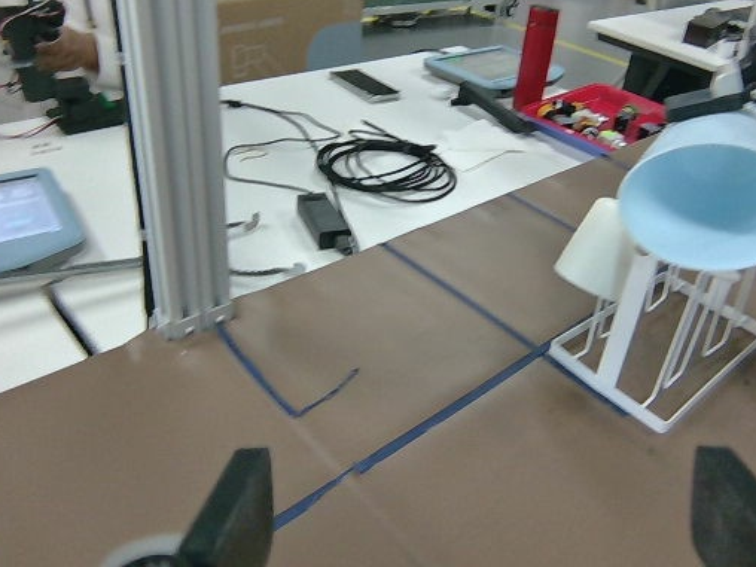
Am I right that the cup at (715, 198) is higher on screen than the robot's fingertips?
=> yes
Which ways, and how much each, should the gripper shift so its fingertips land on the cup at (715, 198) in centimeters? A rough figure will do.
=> 15 right / 4 up / 25 forward
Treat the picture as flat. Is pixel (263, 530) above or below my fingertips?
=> below
